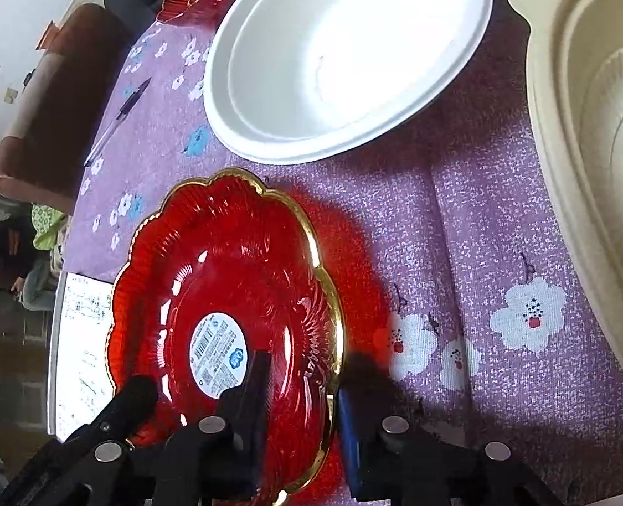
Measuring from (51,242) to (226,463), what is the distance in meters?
2.20

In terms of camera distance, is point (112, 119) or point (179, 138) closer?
point (179, 138)

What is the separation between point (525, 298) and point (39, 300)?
248.4 centimetres

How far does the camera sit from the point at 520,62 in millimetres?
99

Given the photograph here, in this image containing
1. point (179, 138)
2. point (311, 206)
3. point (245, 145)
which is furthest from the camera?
point (179, 138)

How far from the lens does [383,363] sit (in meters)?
0.11

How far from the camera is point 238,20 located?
138 mm

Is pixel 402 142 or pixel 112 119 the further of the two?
pixel 112 119

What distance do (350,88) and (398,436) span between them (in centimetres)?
13.3

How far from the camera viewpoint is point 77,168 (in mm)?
1035

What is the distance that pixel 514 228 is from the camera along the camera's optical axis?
3.70 inches

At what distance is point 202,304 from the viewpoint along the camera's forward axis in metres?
0.16

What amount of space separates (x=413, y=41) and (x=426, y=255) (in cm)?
8.9

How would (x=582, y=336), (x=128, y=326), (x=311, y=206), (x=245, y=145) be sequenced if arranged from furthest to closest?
(x=128, y=326), (x=311, y=206), (x=245, y=145), (x=582, y=336)

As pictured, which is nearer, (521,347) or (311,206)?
(521,347)

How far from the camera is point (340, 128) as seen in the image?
0.310 ft

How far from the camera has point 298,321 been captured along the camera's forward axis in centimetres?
12.6

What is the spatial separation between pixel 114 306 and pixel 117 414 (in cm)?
6.9

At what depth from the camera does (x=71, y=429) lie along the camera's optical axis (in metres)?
0.24

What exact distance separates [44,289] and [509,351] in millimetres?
2486

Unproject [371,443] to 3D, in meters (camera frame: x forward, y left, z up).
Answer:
(0.071, -0.015, -0.045)

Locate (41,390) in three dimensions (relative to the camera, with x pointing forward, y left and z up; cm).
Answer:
(203.5, 229.8, -111.8)

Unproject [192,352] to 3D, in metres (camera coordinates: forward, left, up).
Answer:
(0.161, 0.060, -0.050)
